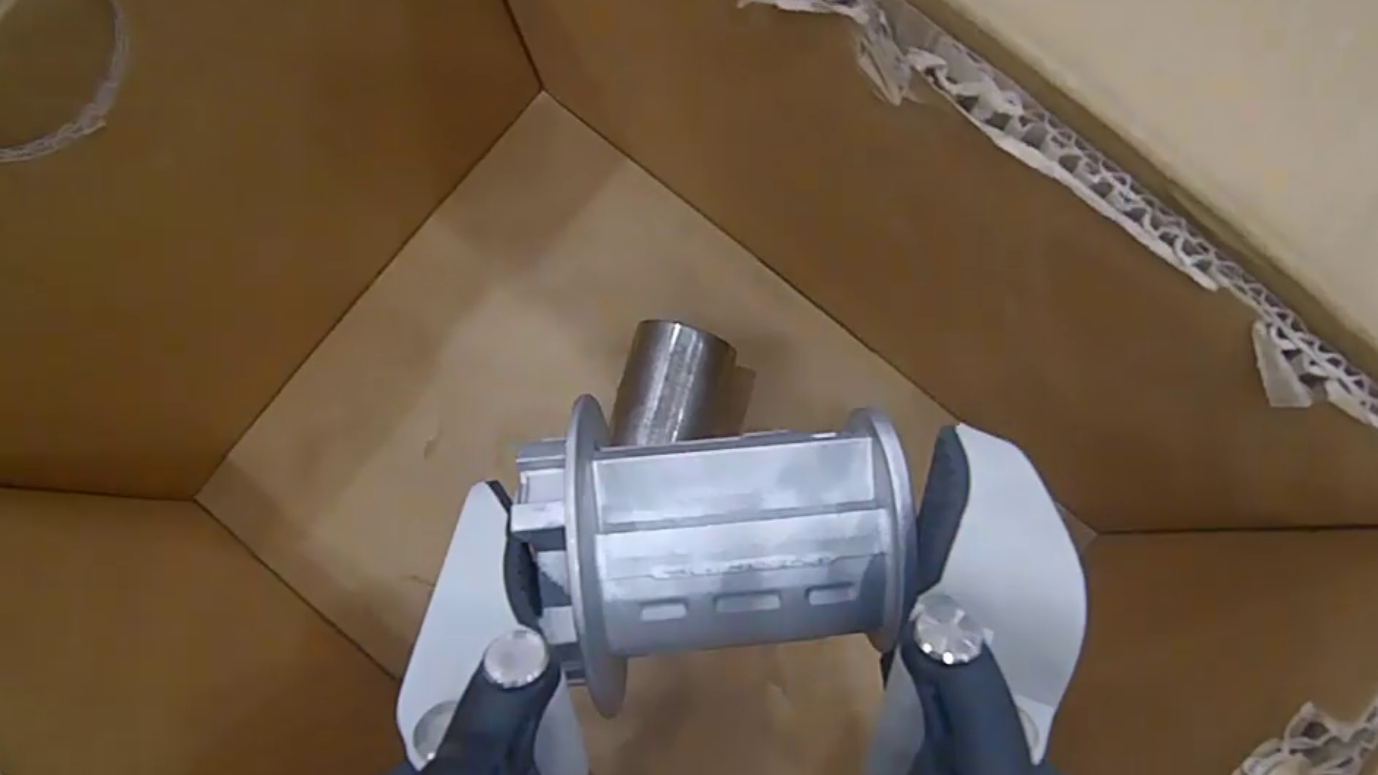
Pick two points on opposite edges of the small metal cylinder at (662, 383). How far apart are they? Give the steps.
Physical size ≈ 3.8 cm
Edge pixels: (620, 380), (728, 389)
Apparent size = √((728 − 620)² + (389 − 380)²) = 108 px
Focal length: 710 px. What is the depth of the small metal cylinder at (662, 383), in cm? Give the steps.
Depth = focal length × physical size / apparent size = 710 × 3.8 / 108 = 25.0 cm
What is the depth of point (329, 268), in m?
0.252
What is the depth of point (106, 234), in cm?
17.6
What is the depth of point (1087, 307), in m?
0.159
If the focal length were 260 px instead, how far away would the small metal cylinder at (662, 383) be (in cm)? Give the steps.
Depth = focal length × physical size / apparent size = 260 × 3.8 / 108 = 9.1 cm
